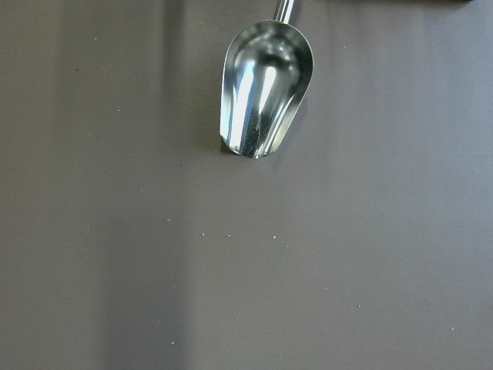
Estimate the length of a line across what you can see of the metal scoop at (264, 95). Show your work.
True size ≈ 14.6 cm
Edge pixels: (261, 156), (270, 20)
Apparent size = sqrt((270 - 261)^2 + (156 - 20)^2) = 136 px
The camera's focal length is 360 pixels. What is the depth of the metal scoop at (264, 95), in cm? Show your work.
Depth = focal length * true size / apparent size = 360 * 14.6 / 136 = 38.6 cm
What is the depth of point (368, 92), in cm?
42.5
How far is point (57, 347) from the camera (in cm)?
38.0
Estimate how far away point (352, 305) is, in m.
0.396
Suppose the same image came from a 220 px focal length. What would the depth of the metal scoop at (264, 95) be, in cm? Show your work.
Depth = focal length * true size / apparent size = 220 * 14.6 / 136 = 23.6 cm
